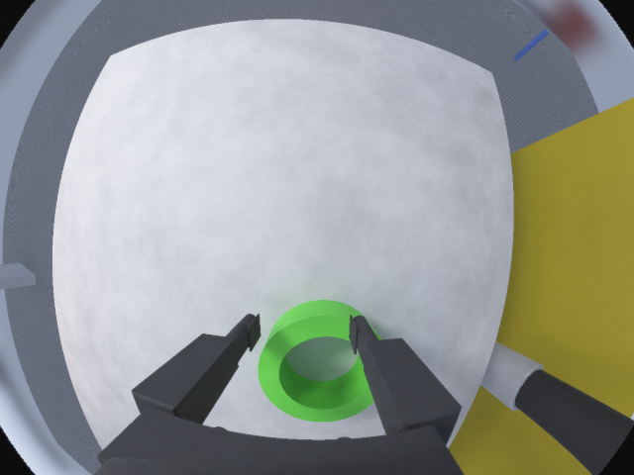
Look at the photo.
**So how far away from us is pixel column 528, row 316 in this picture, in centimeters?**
36.0

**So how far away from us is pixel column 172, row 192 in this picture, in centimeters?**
21.2

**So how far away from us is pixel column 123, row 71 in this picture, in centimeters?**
21.3

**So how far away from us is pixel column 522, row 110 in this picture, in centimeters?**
110.1

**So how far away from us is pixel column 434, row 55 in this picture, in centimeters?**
22.5

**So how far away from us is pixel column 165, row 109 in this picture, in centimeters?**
21.3

